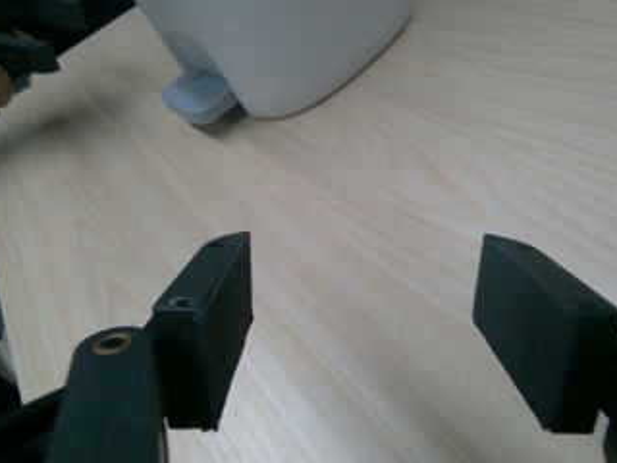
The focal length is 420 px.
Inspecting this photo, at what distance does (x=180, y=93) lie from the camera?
321 millimetres

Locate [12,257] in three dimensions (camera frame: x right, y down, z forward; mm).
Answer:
(-219, 19, 316)

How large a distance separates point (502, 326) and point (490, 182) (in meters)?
0.142

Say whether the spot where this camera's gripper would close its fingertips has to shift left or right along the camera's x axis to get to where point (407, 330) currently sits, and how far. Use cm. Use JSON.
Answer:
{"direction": "right", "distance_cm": 3.1}

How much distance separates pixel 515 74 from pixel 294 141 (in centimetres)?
14.7

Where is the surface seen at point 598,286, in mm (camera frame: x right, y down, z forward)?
(118, 22, 166)

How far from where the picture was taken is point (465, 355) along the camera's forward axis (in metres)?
0.168

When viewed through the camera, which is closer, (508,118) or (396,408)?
(396,408)

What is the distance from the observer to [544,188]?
0.200 metres

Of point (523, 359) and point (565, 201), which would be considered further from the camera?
point (565, 201)

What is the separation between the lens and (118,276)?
0.266 meters

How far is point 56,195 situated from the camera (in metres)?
0.350

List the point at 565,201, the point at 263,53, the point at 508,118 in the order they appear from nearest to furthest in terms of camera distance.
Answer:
1. the point at 565,201
2. the point at 508,118
3. the point at 263,53

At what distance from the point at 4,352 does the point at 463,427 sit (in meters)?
0.411

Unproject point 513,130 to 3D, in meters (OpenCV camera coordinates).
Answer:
(0.114, -0.056, 0.228)

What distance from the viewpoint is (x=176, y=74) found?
0.413 metres

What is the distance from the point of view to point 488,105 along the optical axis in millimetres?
246

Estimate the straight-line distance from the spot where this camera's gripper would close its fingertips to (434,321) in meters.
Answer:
0.087

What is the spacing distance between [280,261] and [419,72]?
16.6cm

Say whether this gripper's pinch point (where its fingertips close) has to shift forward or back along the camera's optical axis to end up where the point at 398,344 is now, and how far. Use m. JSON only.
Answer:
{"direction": "forward", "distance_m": 0.068}

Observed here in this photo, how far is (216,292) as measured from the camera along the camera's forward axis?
0.078 meters

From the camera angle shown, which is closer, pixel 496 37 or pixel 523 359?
pixel 523 359

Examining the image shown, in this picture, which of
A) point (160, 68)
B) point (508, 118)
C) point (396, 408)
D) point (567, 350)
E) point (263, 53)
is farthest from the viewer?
point (160, 68)

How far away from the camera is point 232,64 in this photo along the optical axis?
27.5cm

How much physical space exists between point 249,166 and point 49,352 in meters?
0.164

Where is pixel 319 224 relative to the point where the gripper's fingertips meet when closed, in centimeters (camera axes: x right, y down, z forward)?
(-0.7, -1.0, 12.4)

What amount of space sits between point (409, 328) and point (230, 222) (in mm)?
131
